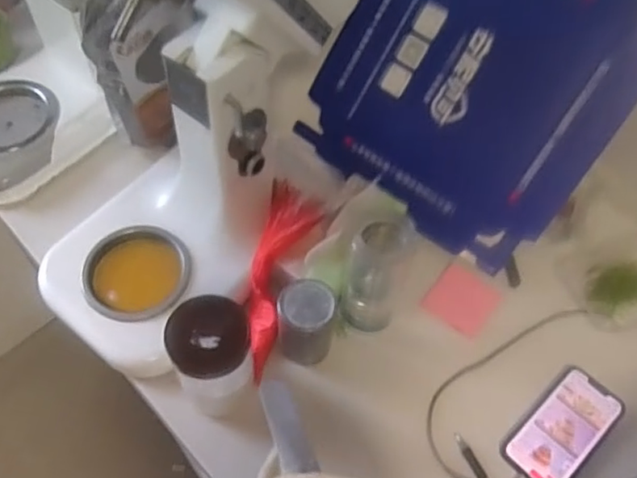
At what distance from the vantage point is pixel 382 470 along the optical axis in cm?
66.0

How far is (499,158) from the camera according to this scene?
75.8cm

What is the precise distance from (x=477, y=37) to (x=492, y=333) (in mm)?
365

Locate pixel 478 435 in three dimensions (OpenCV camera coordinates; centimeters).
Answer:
(17.8, 21.9, 67.6)

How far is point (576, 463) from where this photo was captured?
66.1cm

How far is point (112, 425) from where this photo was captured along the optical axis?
5.020 feet

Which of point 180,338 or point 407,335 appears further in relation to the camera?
point 407,335

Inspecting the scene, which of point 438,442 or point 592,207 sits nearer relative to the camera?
point 438,442

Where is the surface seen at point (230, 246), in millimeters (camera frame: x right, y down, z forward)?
(-109, 10, 737)

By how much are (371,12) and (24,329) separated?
3.960 ft

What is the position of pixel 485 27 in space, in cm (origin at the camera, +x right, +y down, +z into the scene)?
(20.3, -25.8, 74.1)

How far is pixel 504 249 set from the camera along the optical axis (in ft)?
2.563

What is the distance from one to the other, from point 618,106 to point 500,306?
0.884ft

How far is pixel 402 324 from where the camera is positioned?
29.64 inches

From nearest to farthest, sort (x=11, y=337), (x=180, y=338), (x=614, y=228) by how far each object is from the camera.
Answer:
(x=180, y=338)
(x=614, y=228)
(x=11, y=337)

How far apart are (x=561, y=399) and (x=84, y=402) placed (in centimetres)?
123.6

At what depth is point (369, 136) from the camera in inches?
32.70

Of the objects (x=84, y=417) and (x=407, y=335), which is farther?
(x=84, y=417)

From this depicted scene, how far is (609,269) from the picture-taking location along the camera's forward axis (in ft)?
2.630

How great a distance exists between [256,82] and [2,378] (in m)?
1.229

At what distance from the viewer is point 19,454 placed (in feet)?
4.812

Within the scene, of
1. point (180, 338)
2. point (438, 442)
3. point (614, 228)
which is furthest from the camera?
point (614, 228)

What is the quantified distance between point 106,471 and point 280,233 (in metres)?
1.103
